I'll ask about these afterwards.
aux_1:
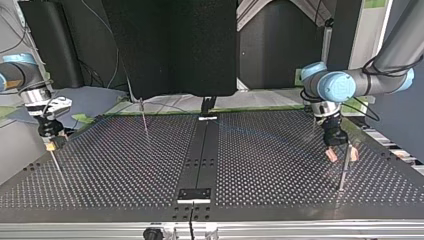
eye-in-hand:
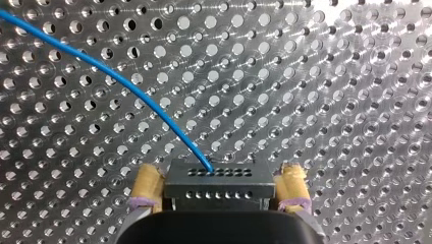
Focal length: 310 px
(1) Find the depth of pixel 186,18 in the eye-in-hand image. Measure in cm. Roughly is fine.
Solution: 23
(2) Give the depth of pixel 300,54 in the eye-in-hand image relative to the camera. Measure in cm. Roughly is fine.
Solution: 24
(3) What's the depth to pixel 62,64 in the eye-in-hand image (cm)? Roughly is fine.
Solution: 24
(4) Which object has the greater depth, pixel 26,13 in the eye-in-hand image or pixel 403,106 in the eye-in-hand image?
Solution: pixel 403,106 in the eye-in-hand image
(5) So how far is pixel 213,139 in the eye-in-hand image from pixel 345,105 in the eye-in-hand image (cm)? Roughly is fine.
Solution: 12
